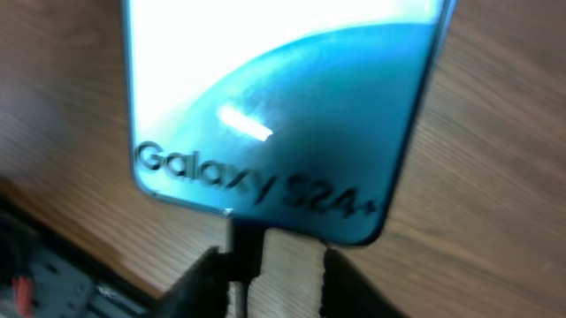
Operator: sideways + vertical offset from gripper axis to the phone seen at (276, 84)
Use inches. Just the number. Use signs: + is right and up.
Robot: (0.0, 2.3)
Operator: how far away is the phone seen at (276, 84) from the camera in this shot
Use inches. Just the number.
Robot: 2.7
